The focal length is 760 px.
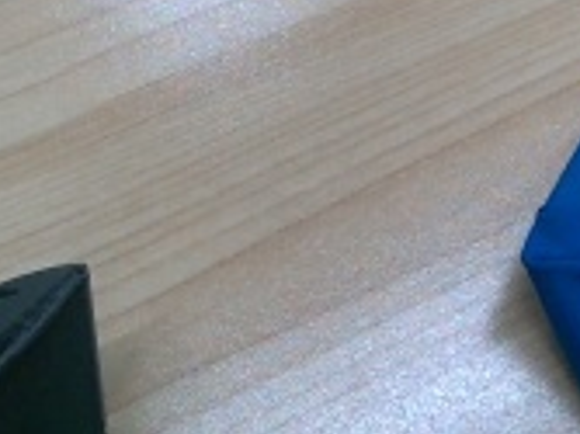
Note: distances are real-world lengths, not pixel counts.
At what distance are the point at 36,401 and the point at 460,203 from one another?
0.217ft

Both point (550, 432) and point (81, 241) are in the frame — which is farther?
point (81, 241)

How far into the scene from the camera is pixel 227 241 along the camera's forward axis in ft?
0.37

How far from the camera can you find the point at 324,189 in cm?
11.6

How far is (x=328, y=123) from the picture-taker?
0.12 m

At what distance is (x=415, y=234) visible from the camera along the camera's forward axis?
111 millimetres

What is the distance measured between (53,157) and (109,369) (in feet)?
0.12

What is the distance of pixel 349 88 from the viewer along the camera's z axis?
0.13 meters

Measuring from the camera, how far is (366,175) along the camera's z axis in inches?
4.60

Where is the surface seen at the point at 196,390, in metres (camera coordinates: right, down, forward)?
(-0.012, 0.023, 0.101)

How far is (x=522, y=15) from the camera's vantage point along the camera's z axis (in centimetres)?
13.2

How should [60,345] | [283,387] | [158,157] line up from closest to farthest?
[60,345] < [283,387] < [158,157]

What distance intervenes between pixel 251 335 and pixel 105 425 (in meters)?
0.02

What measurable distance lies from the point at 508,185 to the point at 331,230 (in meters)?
0.03

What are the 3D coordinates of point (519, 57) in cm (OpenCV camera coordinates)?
(3.9, -2.7, 12.7)

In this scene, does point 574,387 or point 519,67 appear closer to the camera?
point 574,387

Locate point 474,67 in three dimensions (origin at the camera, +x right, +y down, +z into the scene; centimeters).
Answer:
(3.1, -2.5, 12.6)

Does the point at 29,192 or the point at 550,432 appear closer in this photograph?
the point at 550,432

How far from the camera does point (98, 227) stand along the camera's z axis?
11.6 centimetres

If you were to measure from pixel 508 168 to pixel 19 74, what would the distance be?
0.08 meters

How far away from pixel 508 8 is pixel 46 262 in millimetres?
88

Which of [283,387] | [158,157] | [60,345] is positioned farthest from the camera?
[158,157]

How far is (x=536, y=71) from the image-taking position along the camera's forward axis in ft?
0.41
